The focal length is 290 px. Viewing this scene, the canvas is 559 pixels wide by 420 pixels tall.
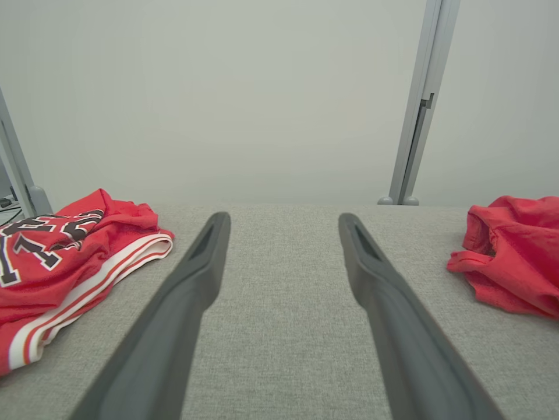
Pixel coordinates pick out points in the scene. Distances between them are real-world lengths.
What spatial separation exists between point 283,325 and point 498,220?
0.231 m

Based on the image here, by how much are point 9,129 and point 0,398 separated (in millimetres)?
779

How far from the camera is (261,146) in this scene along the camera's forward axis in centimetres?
68.4

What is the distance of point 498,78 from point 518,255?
0.540 metres

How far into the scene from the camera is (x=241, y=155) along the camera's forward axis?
0.699 meters

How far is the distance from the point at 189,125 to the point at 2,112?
1.535 feet

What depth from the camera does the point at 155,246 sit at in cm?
31.8

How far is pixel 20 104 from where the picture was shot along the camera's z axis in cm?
67.1

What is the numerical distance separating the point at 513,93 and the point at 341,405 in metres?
0.739

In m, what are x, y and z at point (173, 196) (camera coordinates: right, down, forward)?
(-0.278, -0.036, 0.766)

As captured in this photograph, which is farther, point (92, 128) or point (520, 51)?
point (92, 128)

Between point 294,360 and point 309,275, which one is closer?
point 294,360

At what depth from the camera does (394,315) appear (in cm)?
6.7

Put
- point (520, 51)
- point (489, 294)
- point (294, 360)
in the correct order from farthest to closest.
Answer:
1. point (520, 51)
2. point (489, 294)
3. point (294, 360)

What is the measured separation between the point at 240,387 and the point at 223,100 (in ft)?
1.918

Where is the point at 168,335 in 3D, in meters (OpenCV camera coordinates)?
(-0.024, 0.028, 0.064)

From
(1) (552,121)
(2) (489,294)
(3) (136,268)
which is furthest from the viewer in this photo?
(1) (552,121)

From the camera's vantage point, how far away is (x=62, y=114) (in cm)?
67.7

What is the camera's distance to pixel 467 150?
659 mm

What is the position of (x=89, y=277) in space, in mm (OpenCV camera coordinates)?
(-166, 60, 255)

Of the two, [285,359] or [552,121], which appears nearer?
[285,359]

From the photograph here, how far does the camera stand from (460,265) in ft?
0.860

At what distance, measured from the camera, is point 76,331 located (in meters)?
0.238
